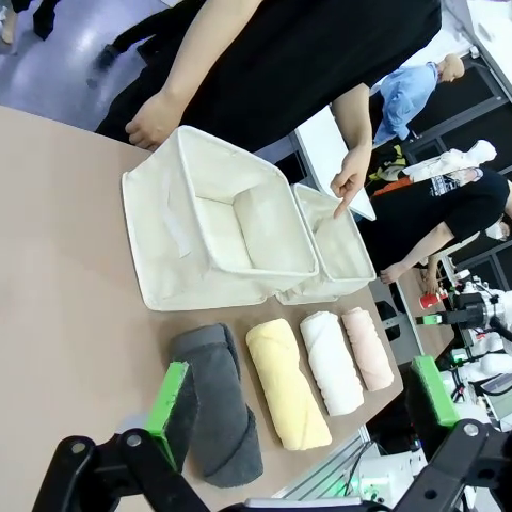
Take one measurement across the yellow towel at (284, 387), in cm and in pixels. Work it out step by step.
Actual size ≈ 7.2 cm
Edges: (264, 395), (306, 380)
Apparent size = √((306 − 264)² + (395 − 380)²) = 45 px
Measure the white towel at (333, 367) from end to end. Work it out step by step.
Actual size ≈ 21.5 cm
Edges: (314, 313), (349, 413)
Apparent size = √((349 − 314)² + (413 − 313)²) = 106 px
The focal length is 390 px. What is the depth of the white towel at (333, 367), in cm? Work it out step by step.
Distance from the camera = focal length × actual size / apparent size = 390 × 21.5 / 106 = 79.1 cm
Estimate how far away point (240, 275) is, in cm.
48.3
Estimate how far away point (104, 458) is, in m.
0.08
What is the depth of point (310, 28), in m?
0.60
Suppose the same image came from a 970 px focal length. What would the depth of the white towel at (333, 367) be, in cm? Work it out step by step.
Distance from the camera = focal length × actual size / apparent size = 970 × 21.5 / 106 = 196.7 cm
